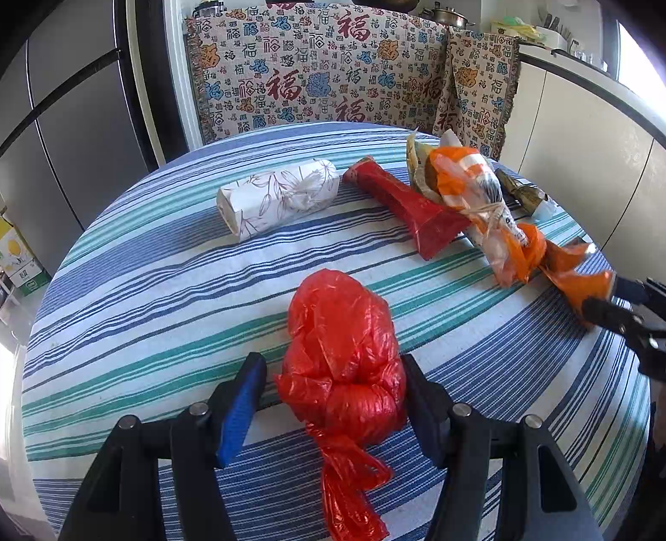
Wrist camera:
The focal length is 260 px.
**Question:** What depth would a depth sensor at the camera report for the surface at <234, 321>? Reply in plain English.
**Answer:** It's roughly 0.134 m from the lens.

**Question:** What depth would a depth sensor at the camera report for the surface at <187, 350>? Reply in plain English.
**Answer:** It's roughly 0.121 m from the lens.

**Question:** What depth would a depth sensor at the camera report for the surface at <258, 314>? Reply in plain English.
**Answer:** It's roughly 0.138 m from the lens.

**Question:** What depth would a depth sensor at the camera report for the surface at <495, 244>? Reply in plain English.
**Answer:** It's roughly 0.145 m from the lens.

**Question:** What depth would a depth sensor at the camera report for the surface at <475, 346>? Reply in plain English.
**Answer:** It's roughly 0.125 m from the lens.

